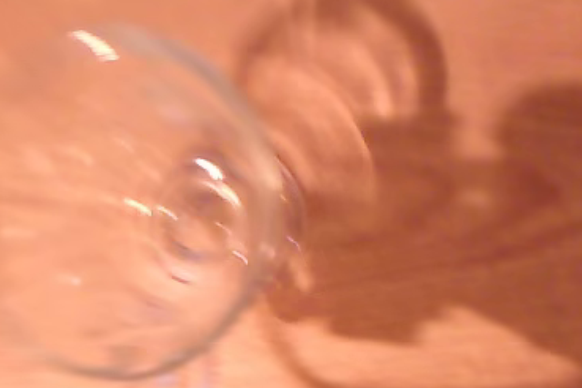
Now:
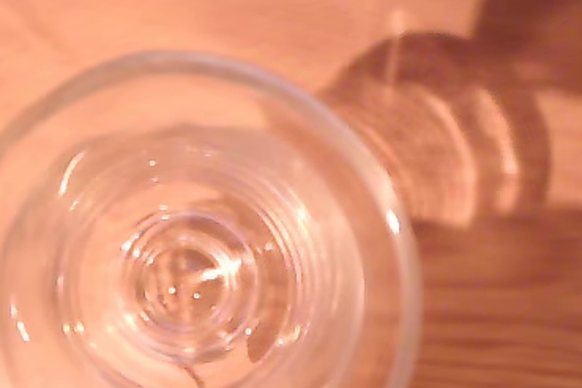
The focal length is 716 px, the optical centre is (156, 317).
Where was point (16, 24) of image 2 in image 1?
out of view
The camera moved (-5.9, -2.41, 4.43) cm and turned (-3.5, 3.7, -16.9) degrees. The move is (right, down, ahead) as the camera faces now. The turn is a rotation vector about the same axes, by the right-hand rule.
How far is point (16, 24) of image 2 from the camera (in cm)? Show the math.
Same point in image 1: out of view, so can't triangulate
Depth by eye ≈ 21.1 cm
